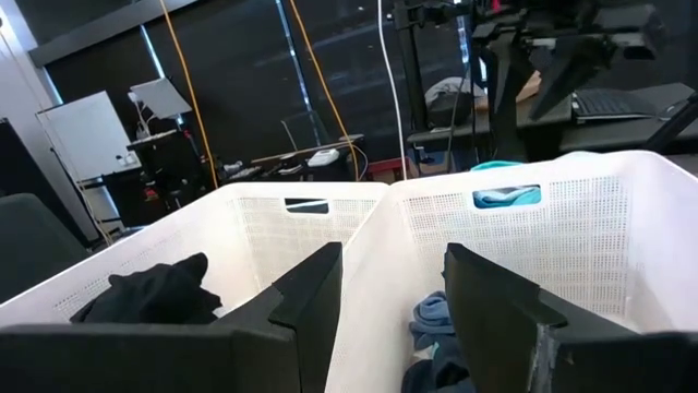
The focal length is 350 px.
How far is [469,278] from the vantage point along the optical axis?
83mm

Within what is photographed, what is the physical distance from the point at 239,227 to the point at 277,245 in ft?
0.256

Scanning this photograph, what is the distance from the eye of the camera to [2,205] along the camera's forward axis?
132.5 cm

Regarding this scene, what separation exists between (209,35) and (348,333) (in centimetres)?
361.6

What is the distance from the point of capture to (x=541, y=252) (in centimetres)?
46.2

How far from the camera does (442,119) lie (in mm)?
1168

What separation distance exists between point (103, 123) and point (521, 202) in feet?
13.044

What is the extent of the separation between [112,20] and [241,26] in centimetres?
132.1

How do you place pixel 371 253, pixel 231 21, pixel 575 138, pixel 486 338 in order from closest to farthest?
pixel 486 338, pixel 371 253, pixel 575 138, pixel 231 21

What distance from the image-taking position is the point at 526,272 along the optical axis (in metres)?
0.477

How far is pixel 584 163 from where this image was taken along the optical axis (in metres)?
0.409

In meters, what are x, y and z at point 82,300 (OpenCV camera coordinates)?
(-0.295, 0.110, 0.382)

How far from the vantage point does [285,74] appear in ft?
10.588

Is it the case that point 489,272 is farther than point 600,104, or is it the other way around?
point 600,104

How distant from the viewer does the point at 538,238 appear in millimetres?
457

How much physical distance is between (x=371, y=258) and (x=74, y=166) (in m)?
4.281

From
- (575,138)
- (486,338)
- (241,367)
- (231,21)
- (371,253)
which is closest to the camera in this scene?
(241,367)

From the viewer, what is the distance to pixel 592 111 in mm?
1054

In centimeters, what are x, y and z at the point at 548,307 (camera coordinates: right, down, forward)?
(3.6, 2.0, 6.4)

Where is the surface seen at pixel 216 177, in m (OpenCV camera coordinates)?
(-0.965, -0.159, 2.509)

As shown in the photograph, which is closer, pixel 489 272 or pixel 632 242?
pixel 489 272

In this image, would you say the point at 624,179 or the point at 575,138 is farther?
the point at 575,138

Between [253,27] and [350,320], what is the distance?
340.7 centimetres
